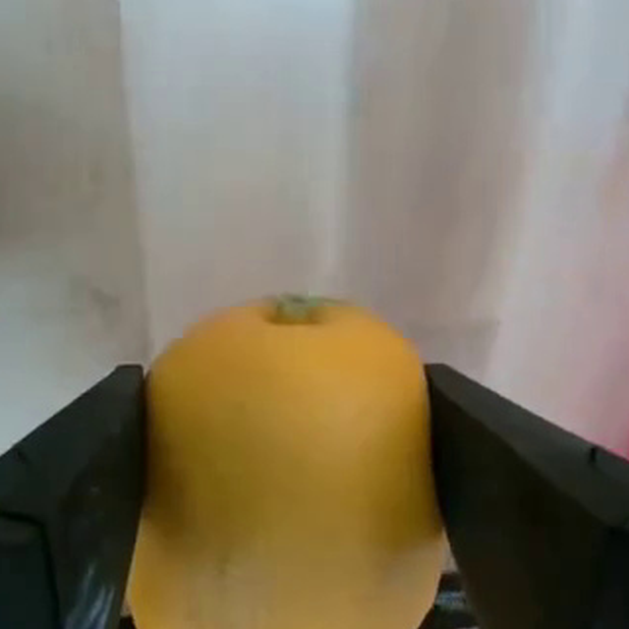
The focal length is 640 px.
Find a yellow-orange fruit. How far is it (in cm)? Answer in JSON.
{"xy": [289, 541], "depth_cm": 8.3}
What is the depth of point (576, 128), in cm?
14.2
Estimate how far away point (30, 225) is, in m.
0.135
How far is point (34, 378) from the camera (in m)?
0.154
